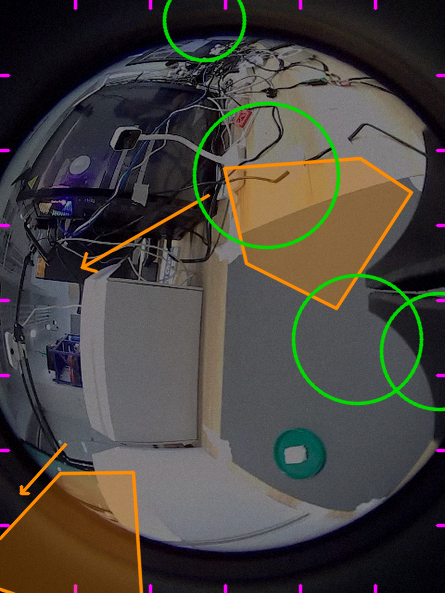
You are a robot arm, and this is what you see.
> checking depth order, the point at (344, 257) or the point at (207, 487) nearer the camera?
the point at (344, 257)
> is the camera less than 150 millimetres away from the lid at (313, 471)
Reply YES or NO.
NO
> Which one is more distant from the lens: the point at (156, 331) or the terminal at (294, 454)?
the point at (156, 331)
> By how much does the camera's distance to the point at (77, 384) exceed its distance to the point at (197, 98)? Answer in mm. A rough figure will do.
about 3296 millimetres
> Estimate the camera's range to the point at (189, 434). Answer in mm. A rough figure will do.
about 490 millimetres
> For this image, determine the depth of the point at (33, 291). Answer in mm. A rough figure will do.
about 4163 millimetres
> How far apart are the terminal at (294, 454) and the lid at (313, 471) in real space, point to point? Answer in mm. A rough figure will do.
about 41 millimetres
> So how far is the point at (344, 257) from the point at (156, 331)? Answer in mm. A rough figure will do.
about 353 millimetres
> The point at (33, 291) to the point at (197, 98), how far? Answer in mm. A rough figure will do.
about 5851 millimetres
